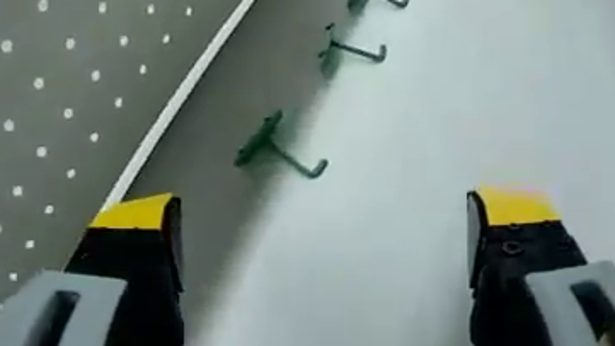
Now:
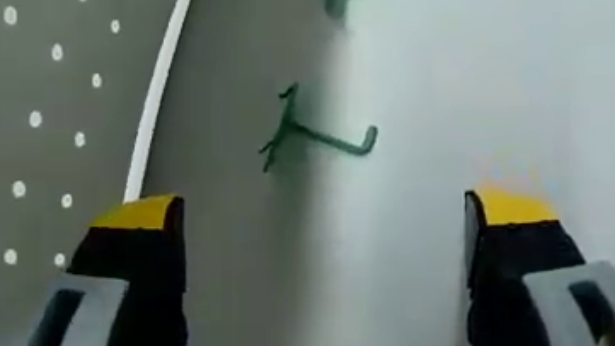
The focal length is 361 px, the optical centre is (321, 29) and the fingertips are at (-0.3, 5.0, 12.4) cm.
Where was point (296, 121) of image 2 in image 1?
[271, 139]
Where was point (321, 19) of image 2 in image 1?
[313, 75]
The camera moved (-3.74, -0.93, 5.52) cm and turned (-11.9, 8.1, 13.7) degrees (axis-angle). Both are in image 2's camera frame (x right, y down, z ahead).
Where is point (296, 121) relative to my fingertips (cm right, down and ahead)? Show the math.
Same point in image 1: (271, 139)
Lens distortion: small
Without the rotation = (271, 139) rotated by (11.9, -8.1, -13.7) degrees = (240, 78)
Shift in x = 240 - 296 = -56 px
Pixels from centre = 240 - 321 = -81 px
Depth = (focal length · move right - pixels from centre · move ahead) / shift = (361 · (-3.74) - (-81) · 5.52) / (-56) = (-1350.14 - (-447.12)) / (-56) = -903.02 / (-56) = 16.1 cm
Right of the camera = (x - centre x) · depth / focal length = (296 - 321) · 16.1 / 361 = -1.1 cm
Down from the camera = (y - centre y) · depth / focal length = (121 - 29) · 16.1 / 361 = 4.1 cm
From the fingertips = (right, down, depth) - fingertips = (-1.1, 4.1, 16.1) - (-0.3, 5.0, 12.4) = (-0.8, -0.9, 3.7) cm
If I closed now, would that point be between the fingertips? no
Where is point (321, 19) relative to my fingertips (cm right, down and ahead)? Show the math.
Same point in image 1: (313, 75)
Lens distortion: small
Without the rotation = (313, 75) rotated by (11.9, -8.1, -13.7) degrees = (264, 7)
Shift in x = 264 - 321 = -57 px
Pixels from centre = 264 - 321 = -57 px
Depth = (focal length · move right - pixels from centre · move ahead) / shift = (361 · (-3.74) - (-57) · 5.52) / (-57) = (-1350.14 - (-314.64)) / (-57) = -1035.5 / (-57) = 18.2 cm
Right of the camera = (x - centre x) · depth / focal length = (321 - 321) · 18.2 / 361 = 0.0 cm
Down from the camera = (y - centre y) · depth / focal length = (19 - 29) · 18.2 / 361 = -0.5 cm
From the fingertips = (right, down, depth) - fingertips = (0.0, -0.5, 18.2) - (-0.3, 5.0, 12.4) = (0.3, -5.5, 5.8) cm
If I closed now, would that point be between the fingertips? no
